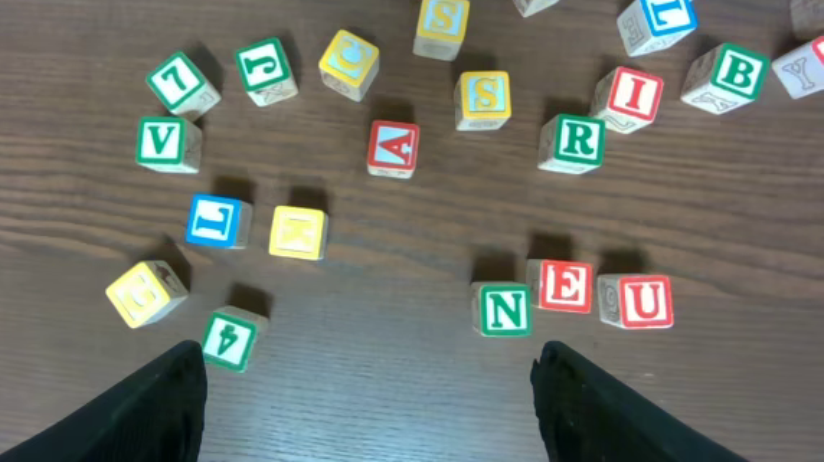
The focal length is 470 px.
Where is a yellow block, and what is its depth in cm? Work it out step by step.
Pixel: (297, 231)
Opposite edges: (271, 229), (322, 236)
Size in pixels = √((322 − 271)² + (236 − 229)²) = 51 px
Physical size ≈ 3.2 cm
Distance from the camera = focal length × physical size ÷ size in pixels = 470 × 3.2 ÷ 51 = 29.5 cm
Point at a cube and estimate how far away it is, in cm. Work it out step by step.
Pixel: (147, 291)
Opposite edges: (129, 271), (164, 315)
Size in pixels = √((164 − 129)² + (315 − 271)²) = 56 px
Physical size ≈ 3.4 cm
Distance from the camera = focal length × physical size ÷ size in pixels = 470 × 3.4 ÷ 56 = 28.5 cm
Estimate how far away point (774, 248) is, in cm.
30.6
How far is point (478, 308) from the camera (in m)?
0.281
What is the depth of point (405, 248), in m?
0.312
